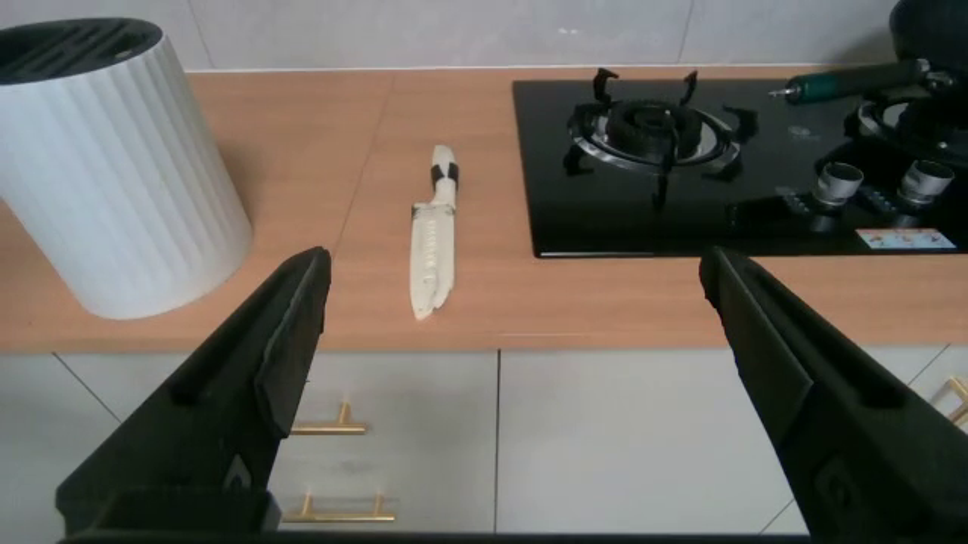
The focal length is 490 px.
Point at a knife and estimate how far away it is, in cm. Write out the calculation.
Location: (431, 236)
Edge pixels: (412, 231), (453, 233)
Span in the image = √((453 - 412)² + (233 - 231)²) = 41 px
Physical span ≈ 3.6 cm
Distance from the camera = focal length · physical span / span in the image = 490 · 3.6 / 41 = 43.0 cm
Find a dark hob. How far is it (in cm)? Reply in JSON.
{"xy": [676, 166], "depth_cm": 51.6}
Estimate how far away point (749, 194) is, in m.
0.486
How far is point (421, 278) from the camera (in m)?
0.402
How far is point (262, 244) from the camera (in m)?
0.451
